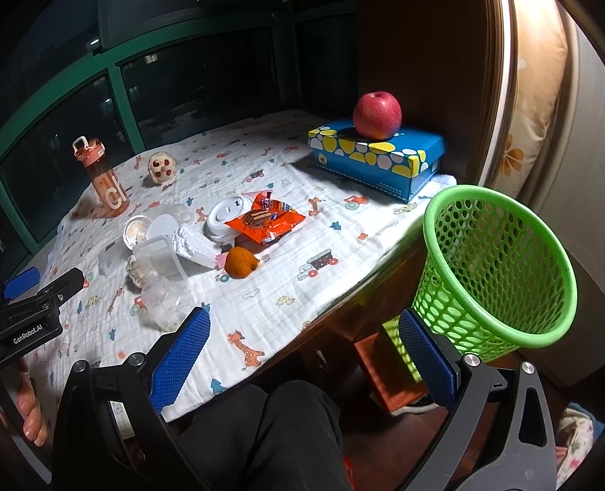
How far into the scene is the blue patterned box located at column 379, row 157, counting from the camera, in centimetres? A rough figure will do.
34 cm

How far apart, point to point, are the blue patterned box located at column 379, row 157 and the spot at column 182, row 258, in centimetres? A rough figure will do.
35 cm

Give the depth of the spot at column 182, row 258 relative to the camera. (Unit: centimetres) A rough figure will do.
34 cm

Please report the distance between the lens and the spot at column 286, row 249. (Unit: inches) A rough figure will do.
13 in

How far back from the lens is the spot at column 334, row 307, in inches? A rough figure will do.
10 in

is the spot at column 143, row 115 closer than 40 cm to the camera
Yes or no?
No

